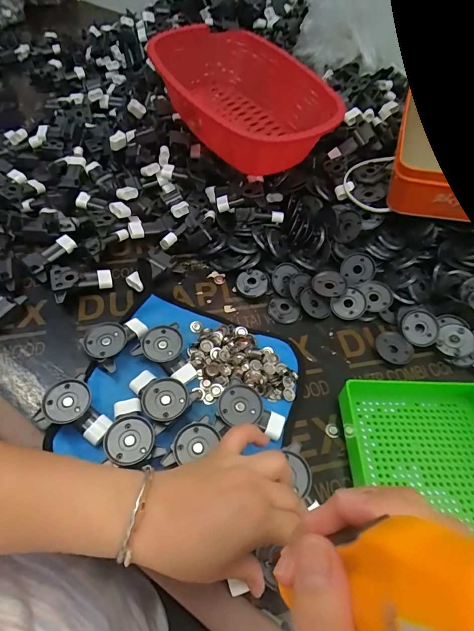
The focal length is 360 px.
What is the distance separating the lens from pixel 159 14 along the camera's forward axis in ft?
2.440

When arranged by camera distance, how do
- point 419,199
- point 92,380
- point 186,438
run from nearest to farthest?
point 186,438 → point 92,380 → point 419,199

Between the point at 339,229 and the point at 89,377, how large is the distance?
35.4cm

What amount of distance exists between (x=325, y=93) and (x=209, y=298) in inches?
13.24

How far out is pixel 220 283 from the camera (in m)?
0.473

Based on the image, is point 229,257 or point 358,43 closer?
point 229,257

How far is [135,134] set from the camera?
0.538 meters

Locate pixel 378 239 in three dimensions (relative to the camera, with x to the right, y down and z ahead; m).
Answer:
(0.184, -0.100, 0.472)

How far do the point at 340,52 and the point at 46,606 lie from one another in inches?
29.60

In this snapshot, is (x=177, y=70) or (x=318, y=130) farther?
(x=177, y=70)

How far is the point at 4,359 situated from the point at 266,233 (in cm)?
33.6

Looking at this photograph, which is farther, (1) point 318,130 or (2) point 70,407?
(1) point 318,130

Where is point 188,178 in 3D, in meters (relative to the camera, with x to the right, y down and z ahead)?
(-0.071, -0.200, 0.529)

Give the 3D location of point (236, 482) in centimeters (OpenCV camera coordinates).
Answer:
(0.0, 11.6, 25.0)

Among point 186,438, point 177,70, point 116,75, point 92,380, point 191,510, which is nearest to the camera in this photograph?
point 191,510

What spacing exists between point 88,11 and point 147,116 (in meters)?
0.419

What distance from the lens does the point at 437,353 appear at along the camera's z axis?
1.382 ft

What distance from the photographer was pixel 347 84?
1.865 ft

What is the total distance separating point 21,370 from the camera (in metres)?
0.381

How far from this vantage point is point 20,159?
0.550m

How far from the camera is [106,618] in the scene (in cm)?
28.0

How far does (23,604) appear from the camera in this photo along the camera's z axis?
25.6 centimetres
